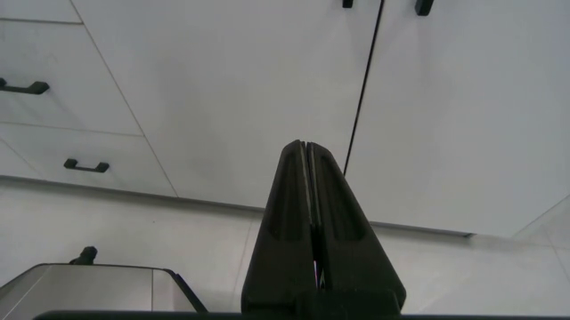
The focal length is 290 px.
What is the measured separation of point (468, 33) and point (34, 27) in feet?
1.849

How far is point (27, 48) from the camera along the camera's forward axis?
43.1 centimetres

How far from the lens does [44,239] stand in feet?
2.523

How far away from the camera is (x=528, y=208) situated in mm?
578

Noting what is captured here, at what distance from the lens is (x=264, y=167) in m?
0.585

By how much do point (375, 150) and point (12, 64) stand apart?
1.997 ft

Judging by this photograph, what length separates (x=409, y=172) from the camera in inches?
21.30

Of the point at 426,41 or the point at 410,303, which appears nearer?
the point at 426,41

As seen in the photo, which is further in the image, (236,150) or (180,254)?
(180,254)

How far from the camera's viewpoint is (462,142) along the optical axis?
0.464 m

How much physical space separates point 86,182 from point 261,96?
0.578m

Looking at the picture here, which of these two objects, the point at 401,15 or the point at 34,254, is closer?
the point at 401,15

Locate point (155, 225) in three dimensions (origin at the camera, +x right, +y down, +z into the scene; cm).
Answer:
(-35.5, 17.9, 79.3)

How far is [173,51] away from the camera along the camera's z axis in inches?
15.70

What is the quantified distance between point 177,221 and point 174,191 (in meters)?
0.130

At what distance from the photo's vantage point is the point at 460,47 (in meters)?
0.346

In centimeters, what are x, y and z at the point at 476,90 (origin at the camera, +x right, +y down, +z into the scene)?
(25.7, -9.4, 38.8)

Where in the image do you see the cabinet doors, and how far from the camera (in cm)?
(267, 98), 44.3 cm
